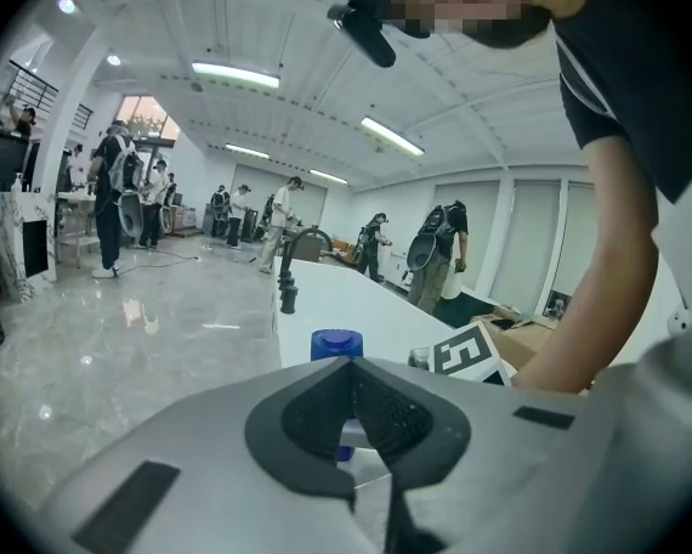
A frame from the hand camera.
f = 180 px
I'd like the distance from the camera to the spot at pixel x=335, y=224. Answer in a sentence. From the lens, the spot at pixel x=335, y=224 is about 581.9cm away.
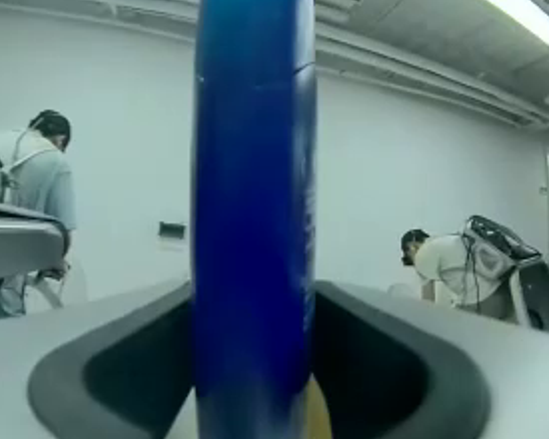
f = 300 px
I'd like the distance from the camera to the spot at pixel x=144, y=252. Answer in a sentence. From the lens, the spot at pixel x=144, y=252 is about 222.5cm away.
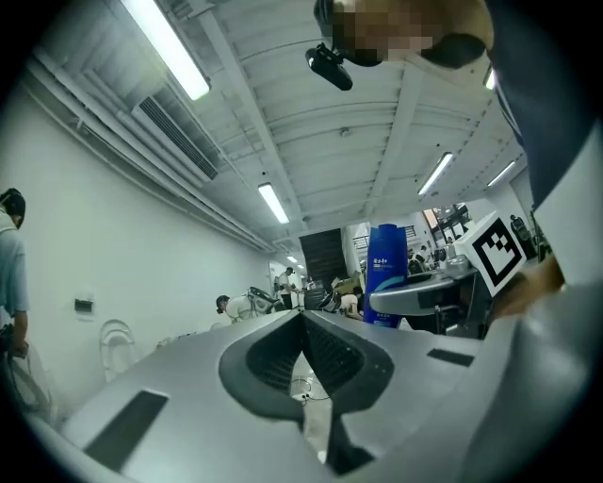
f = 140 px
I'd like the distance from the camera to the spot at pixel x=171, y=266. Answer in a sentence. From the lens, the spot at pixel x=171, y=266 is about 163.6cm away.
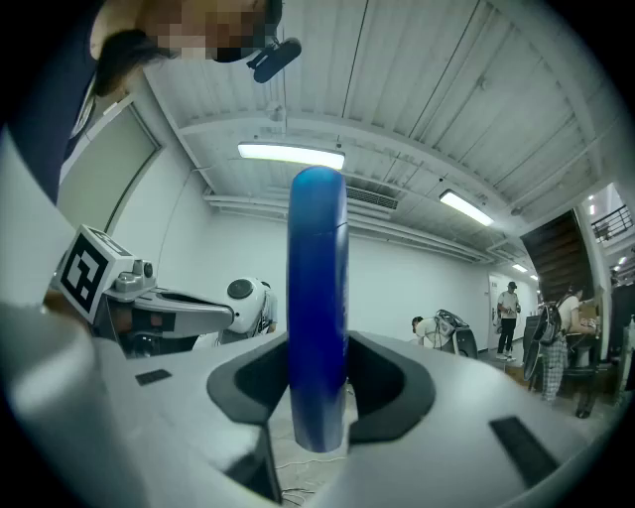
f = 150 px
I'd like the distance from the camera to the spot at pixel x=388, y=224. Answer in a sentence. From the lens, the spot at pixel x=388, y=224 is about 236.0cm away.
